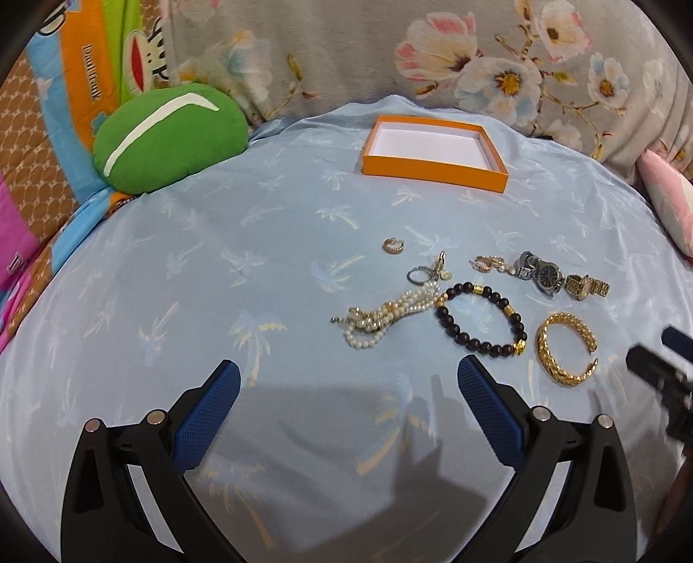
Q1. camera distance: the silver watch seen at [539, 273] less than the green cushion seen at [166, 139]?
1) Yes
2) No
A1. 1

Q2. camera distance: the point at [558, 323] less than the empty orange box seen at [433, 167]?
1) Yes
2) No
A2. 1

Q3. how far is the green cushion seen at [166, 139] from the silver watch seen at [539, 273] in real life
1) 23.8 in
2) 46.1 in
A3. 1

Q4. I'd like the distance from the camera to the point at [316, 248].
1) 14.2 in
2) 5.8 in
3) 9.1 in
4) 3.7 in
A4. 3

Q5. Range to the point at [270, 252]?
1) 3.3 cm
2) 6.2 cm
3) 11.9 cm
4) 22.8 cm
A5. 4

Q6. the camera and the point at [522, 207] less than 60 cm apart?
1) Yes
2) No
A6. 1

